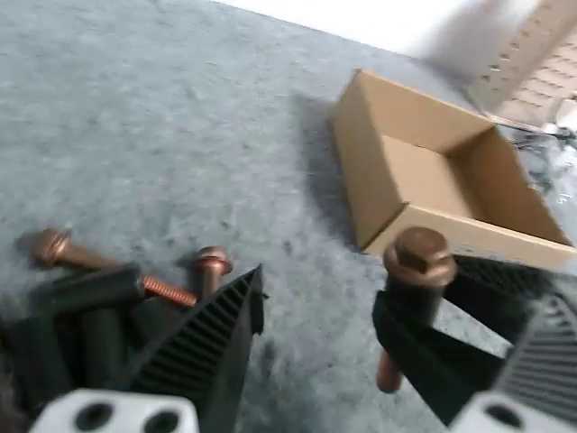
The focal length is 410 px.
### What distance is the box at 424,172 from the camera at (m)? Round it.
0.34 m

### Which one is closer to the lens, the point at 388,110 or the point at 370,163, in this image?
the point at 370,163

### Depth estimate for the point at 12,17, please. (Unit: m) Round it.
0.25 m

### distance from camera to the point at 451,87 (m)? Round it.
0.48 m

